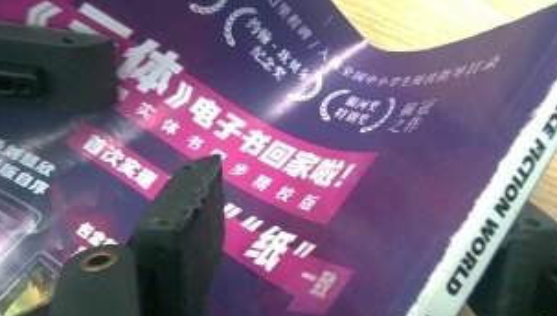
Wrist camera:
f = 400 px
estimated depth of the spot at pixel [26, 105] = 11.6 centimetres
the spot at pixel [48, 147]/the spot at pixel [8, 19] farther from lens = the spot at pixel [48, 147]
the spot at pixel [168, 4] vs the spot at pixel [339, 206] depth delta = 2.3 centimetres
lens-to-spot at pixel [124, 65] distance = 12.8 centimetres
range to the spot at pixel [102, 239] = 12.3 centimetres
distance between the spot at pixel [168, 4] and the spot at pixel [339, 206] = 8.0 centimetres
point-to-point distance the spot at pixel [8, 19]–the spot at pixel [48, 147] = 4.1 centimetres
